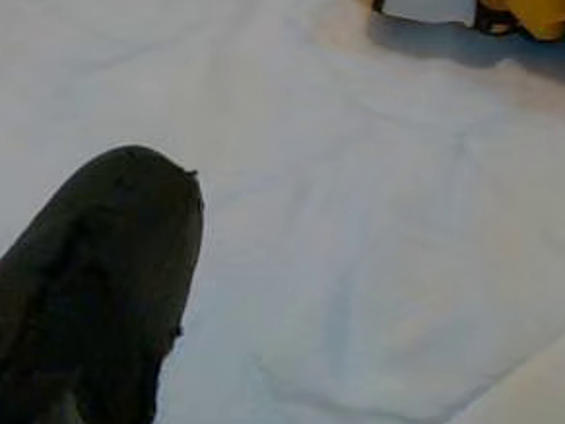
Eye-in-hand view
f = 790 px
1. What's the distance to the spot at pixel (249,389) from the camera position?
0.28 meters
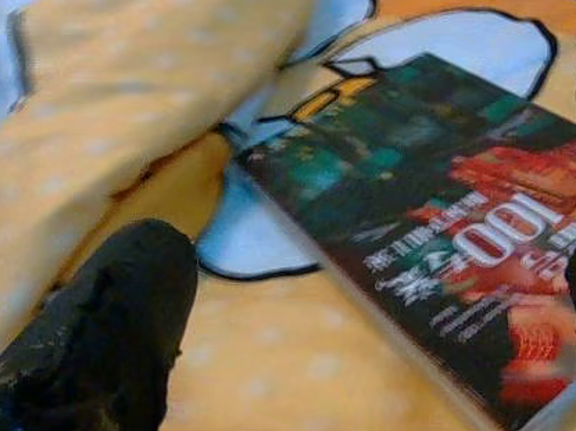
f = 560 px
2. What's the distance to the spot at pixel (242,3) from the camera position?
0.34 meters
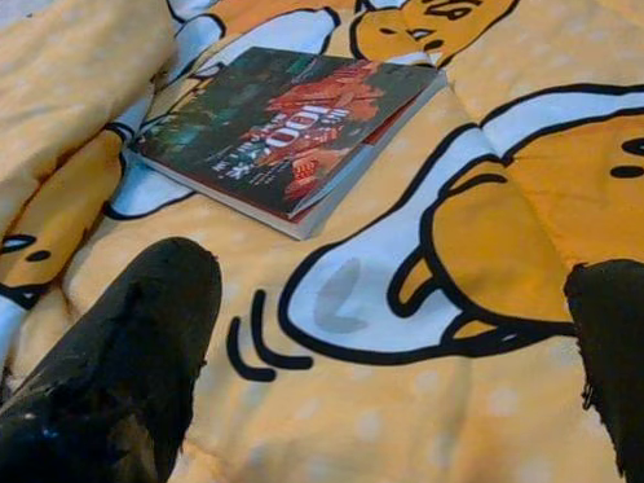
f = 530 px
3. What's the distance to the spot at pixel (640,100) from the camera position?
0.24 meters
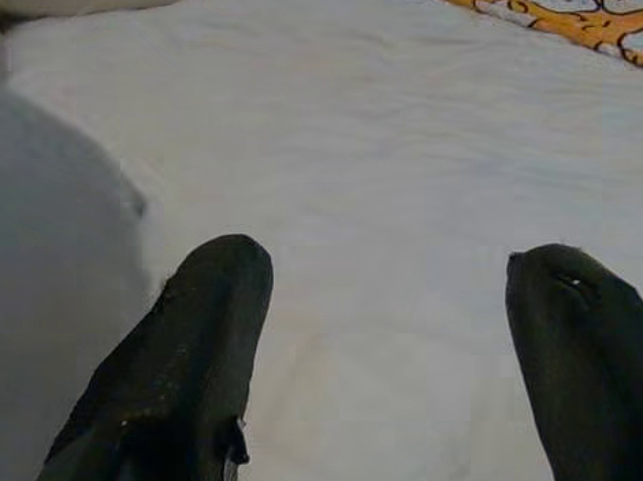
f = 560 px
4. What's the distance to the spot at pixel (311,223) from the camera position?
0.45 meters
